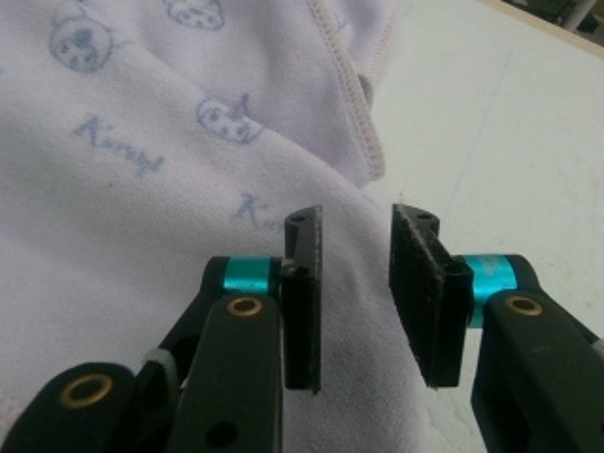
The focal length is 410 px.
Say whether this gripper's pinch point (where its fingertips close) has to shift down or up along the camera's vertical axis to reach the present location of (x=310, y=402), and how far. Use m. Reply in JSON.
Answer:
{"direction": "down", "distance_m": 0.043}

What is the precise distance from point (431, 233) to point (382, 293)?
0.033 meters

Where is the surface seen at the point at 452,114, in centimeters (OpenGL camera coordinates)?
(7.7, 5.8, -20.7)

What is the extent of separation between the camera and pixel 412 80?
218mm

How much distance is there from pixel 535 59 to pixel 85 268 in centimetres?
27.9

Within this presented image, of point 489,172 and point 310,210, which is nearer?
point 310,210

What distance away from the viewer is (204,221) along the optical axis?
0.352ft

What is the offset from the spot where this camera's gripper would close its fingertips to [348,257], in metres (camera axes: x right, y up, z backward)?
(0.001, -0.002, -0.004)

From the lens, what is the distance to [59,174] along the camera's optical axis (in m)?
0.108

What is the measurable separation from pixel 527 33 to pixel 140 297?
11.82 inches

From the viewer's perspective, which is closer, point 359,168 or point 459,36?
point 359,168

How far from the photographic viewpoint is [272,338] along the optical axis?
6.1 cm

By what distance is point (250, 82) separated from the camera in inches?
5.86

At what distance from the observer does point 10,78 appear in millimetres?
111

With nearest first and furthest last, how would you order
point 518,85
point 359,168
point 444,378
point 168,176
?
1. point 444,378
2. point 168,176
3. point 359,168
4. point 518,85

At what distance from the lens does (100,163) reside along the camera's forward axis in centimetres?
10.8

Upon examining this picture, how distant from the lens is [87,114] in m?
0.112

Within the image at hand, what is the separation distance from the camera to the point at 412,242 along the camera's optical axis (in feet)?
0.285

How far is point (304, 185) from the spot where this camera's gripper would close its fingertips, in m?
0.021

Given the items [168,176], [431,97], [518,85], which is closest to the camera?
[168,176]

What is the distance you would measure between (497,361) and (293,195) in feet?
0.219

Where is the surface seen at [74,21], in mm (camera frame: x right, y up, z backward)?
(-67, 60, -122)

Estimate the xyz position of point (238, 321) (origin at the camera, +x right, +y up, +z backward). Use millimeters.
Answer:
(-10, -15, -65)

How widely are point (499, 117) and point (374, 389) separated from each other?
6.66 inches

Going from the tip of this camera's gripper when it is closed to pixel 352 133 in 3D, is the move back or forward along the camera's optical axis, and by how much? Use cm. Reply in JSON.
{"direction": "forward", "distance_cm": 2.0}

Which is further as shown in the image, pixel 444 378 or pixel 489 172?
pixel 489 172
